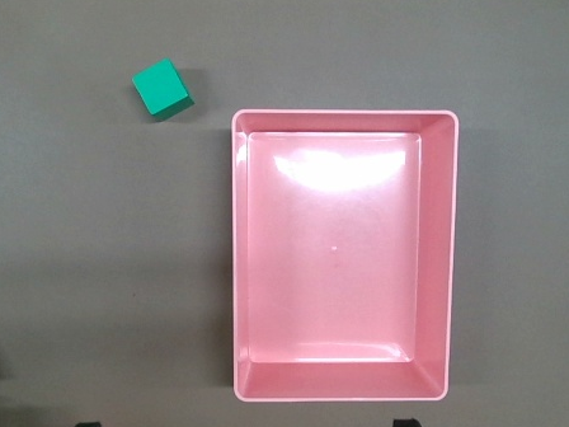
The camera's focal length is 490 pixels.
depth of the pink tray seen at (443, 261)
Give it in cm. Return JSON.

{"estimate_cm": 55}

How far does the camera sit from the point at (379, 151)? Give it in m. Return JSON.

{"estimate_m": 0.62}

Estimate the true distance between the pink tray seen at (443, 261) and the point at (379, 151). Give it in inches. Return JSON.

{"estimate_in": 6}

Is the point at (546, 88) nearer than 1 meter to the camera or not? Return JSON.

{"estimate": true}

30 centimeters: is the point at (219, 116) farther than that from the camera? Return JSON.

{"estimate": true}

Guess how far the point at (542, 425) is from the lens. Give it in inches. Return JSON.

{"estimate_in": 25}

